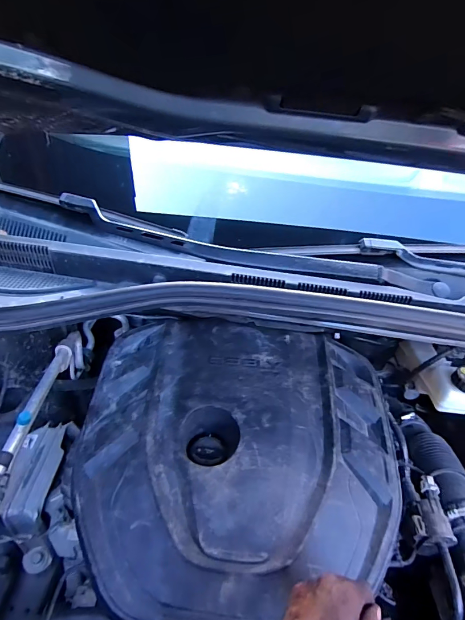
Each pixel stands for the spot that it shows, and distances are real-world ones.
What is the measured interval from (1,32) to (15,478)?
655mm

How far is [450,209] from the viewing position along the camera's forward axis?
0.754m

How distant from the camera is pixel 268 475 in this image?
20.87 inches

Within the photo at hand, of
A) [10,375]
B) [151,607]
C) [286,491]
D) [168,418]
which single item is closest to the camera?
[151,607]

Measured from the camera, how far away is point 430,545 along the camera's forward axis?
51.9 cm

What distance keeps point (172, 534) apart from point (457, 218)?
0.774 metres

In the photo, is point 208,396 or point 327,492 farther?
point 208,396

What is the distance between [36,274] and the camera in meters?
0.623

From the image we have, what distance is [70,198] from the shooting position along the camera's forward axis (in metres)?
0.674

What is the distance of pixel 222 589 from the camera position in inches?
18.00

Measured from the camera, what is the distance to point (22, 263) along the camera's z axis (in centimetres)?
63.6

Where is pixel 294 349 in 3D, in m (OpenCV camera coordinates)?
(0.118, 0.076, 0.697)

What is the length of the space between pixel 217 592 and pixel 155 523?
0.113 metres

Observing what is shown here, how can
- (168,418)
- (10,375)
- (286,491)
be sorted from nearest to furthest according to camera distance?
(286,491), (168,418), (10,375)

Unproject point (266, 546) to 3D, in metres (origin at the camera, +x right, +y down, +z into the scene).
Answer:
(0.045, 0.310, 0.479)

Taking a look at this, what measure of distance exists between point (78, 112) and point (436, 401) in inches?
28.16

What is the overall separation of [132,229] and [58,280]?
0.153 metres

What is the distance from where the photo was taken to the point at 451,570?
48.2 cm

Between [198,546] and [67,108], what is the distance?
563 millimetres

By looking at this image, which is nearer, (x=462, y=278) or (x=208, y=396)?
(x=208, y=396)

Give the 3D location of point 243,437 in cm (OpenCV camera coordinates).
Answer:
(1.7, 19.5, 56.1)

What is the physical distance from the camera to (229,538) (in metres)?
0.482
